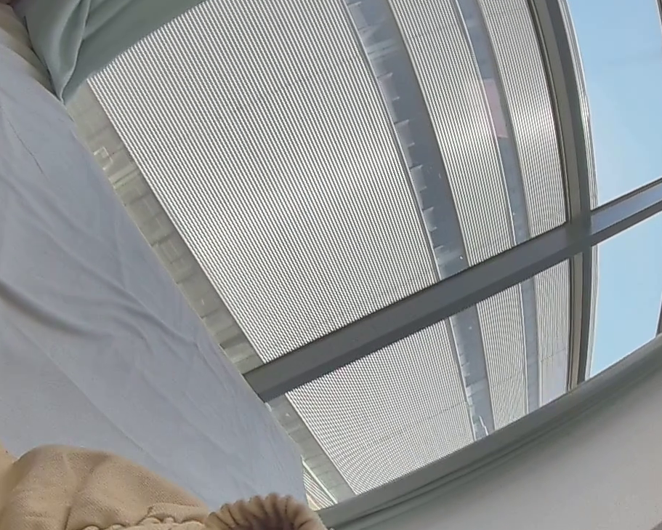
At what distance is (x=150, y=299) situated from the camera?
926mm

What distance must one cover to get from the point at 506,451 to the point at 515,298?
2.944ft

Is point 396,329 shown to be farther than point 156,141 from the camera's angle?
Yes

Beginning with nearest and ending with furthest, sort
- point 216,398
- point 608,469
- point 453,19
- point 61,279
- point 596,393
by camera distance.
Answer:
1. point 61,279
2. point 216,398
3. point 453,19
4. point 608,469
5. point 596,393

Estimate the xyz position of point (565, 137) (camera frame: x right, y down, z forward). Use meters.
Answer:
(0.961, -0.561, 1.417)

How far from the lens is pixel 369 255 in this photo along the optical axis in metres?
1.463

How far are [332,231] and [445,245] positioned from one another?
49.0cm

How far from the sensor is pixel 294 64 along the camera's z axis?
3.667 ft

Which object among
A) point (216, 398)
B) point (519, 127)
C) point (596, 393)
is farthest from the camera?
point (596, 393)

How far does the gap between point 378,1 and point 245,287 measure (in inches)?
42.09

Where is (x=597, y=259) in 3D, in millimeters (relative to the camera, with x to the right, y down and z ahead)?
(1313, -79, 1654)

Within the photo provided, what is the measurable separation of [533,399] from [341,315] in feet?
4.178

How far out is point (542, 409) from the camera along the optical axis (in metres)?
1.858

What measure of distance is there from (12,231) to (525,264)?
1.684 m

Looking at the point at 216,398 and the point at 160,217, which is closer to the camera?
the point at 216,398

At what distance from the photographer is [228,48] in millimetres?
1046

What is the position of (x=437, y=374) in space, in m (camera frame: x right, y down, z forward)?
(0.489, 0.482, 1.614)

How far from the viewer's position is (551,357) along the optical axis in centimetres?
181.1

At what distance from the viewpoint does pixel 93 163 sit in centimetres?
95.1

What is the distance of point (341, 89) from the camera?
1.187m

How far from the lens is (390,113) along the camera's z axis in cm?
126.0

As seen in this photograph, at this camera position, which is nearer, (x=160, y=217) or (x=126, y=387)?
(x=126, y=387)

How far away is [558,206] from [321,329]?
1211 mm
